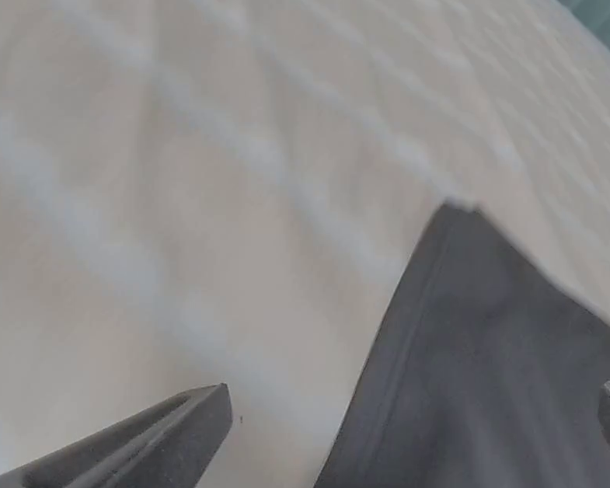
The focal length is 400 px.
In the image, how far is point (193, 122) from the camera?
18.2 cm

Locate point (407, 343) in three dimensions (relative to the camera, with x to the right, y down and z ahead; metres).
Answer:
(0.042, 0.043, 0.166)

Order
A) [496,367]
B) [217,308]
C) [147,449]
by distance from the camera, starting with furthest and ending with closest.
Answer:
1. [496,367]
2. [217,308]
3. [147,449]

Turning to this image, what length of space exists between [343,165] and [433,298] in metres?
0.081

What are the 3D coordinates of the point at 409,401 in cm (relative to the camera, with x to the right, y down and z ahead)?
(3.9, 6.4, 15.4)

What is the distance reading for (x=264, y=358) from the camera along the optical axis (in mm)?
149

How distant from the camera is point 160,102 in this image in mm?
179

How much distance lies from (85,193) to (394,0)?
1.066ft

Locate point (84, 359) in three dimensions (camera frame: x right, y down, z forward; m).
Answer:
(-0.071, 0.037, 0.126)

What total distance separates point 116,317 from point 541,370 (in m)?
0.193

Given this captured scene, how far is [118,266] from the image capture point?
14.2 cm

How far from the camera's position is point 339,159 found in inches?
8.09

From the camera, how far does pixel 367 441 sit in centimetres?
14.1

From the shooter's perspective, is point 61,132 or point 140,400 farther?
point 61,132

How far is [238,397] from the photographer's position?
0.139 metres

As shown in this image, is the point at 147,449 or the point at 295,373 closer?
the point at 147,449

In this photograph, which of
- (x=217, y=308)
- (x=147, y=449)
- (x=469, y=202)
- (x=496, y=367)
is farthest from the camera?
(x=469, y=202)

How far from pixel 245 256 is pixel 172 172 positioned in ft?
0.149

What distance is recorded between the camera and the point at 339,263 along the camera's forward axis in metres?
0.178

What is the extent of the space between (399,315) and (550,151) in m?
0.254

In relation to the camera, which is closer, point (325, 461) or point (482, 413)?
point (325, 461)

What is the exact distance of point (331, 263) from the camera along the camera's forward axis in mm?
176

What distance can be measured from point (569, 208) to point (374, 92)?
187 millimetres
